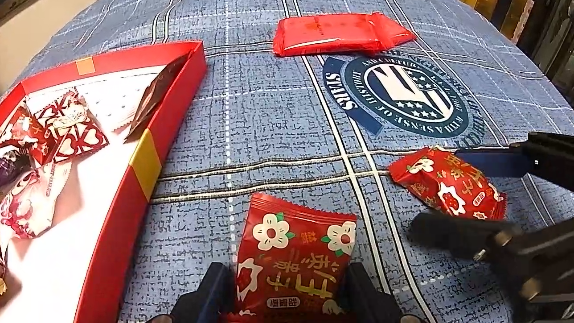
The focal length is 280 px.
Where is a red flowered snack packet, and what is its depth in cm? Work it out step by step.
Location: (293, 250)
Opposite edges: (238, 262), (347, 264)
Size in the image = sqrt((347 - 238)**2 + (264 - 262)**2) = 109 px
True size ~ 4.9 cm
Distance = focal length * true size / size in the image = 280 * 4.9 / 109 = 12.6 cm
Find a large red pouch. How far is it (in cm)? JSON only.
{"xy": [375, 33], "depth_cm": 21.8}
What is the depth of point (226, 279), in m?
0.113
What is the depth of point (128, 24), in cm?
26.9
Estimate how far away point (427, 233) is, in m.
0.115
